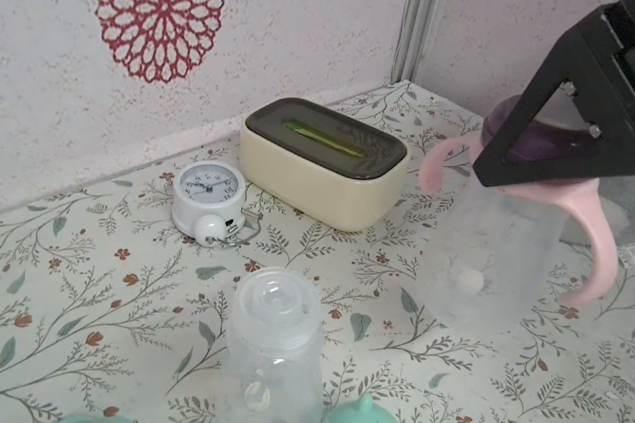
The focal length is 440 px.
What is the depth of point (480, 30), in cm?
71.6
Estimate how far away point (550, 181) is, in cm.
23.7
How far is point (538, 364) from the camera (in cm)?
39.3
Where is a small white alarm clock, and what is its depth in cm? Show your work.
Pixel: (210, 185)
Edges: (172, 205), (244, 202)
Size in the image = √((244 − 172)² + (205 − 202)²) = 72 px
True size ≈ 7.7 cm
Depth = focal length × true size / size in the image = 440 × 7.7 / 72 = 47.1 cm
